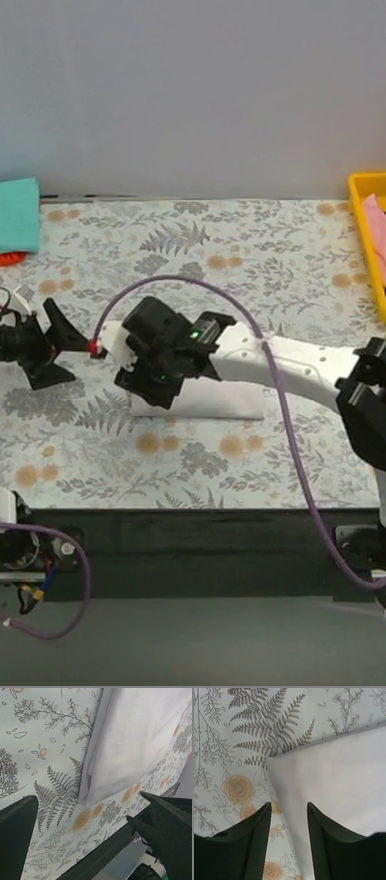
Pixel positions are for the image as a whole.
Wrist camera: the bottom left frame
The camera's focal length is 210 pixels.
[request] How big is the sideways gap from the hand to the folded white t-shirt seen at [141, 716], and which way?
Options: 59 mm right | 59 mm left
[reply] 59 mm right
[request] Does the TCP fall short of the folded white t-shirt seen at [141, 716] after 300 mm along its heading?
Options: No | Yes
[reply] No
